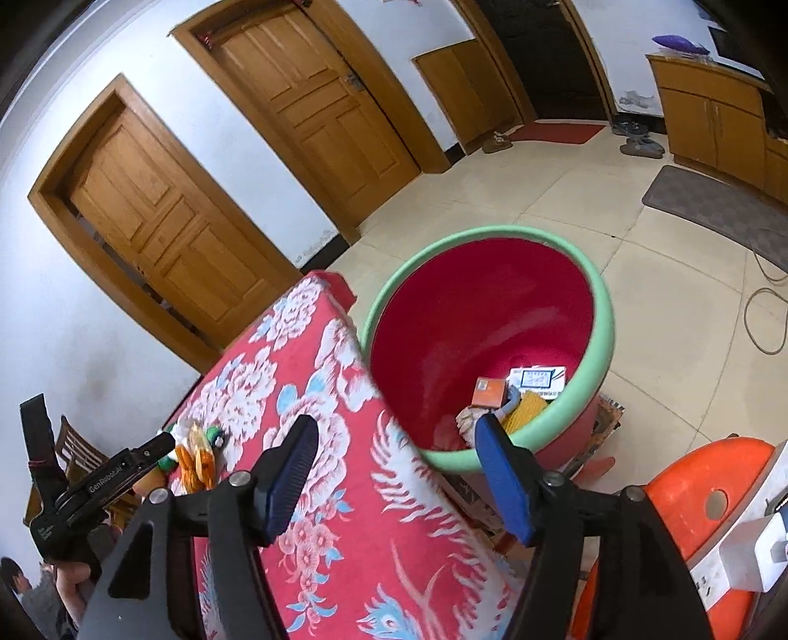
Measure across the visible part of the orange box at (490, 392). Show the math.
Physical size ≈ 4.5 cm
Edge pixels: (474, 391), (505, 394)
Size in pixels = sqrt((505 - 474)^2 + (394 - 391)^2) = 31 px
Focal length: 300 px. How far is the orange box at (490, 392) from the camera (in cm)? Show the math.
Distance from the camera = focal length * physical size / size in pixels = 300 * 4.5 / 31 = 43.5 cm
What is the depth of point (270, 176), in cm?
146.4
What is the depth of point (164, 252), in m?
1.545
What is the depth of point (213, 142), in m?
1.191
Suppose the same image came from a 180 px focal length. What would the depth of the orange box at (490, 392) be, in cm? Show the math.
Distance from the camera = focal length * physical size / size in pixels = 180 * 4.5 / 31 = 26.1 cm
